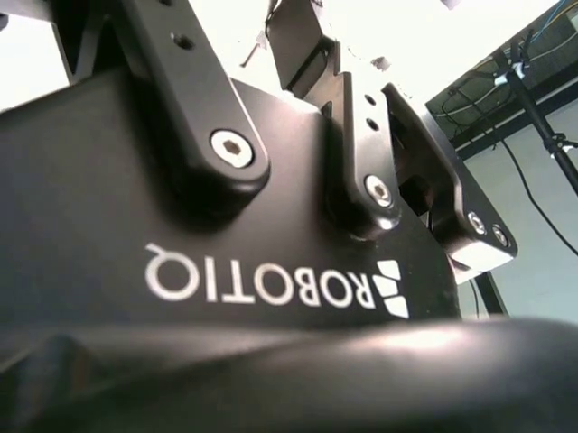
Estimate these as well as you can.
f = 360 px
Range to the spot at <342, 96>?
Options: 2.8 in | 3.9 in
3.9 in
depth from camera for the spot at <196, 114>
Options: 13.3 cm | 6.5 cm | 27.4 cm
6.5 cm
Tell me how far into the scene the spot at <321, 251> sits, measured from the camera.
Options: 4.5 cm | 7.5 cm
7.5 cm
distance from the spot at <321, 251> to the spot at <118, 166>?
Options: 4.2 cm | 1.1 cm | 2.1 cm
4.2 cm
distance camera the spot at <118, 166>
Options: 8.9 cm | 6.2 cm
6.2 cm
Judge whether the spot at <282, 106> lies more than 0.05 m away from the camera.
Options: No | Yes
Yes
